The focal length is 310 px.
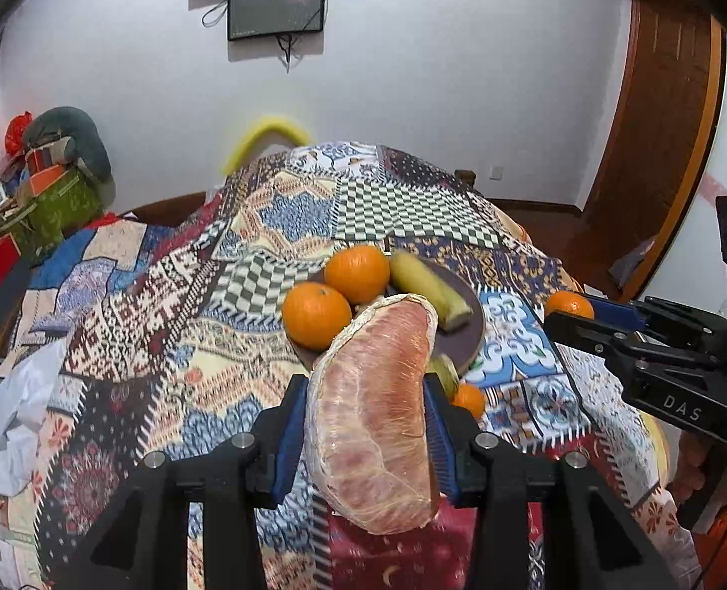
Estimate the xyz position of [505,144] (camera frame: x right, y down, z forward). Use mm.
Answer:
(822, -884, 1504)

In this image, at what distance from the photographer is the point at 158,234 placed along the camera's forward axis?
758 mm

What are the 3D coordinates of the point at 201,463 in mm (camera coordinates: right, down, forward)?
(-43, 44, 64)

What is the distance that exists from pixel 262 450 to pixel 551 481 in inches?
3.10

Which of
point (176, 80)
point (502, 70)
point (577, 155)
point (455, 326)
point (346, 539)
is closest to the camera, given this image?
point (346, 539)

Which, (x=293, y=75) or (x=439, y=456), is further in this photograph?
(x=293, y=75)

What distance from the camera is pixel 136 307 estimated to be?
0.960ft

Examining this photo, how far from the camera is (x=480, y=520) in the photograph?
0.05 meters

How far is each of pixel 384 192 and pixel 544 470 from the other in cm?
54.9

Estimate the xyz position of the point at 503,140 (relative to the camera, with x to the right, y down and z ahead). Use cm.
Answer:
(80.2, -89.8, 148.4)

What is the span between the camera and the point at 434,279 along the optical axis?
30.4 centimetres

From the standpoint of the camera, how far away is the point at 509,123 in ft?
4.61

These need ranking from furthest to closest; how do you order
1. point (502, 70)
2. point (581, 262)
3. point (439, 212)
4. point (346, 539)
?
point (581, 262)
point (502, 70)
point (439, 212)
point (346, 539)

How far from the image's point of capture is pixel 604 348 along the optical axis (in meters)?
0.12

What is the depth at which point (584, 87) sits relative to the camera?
1.21 metres

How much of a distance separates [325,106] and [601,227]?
1953 millimetres

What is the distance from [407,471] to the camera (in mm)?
88

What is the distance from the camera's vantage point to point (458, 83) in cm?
121.8

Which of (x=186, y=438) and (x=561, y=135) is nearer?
(x=186, y=438)

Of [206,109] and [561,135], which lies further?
[561,135]

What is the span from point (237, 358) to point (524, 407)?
10.43 inches

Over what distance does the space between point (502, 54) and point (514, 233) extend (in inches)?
50.38

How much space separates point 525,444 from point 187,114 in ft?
5.19
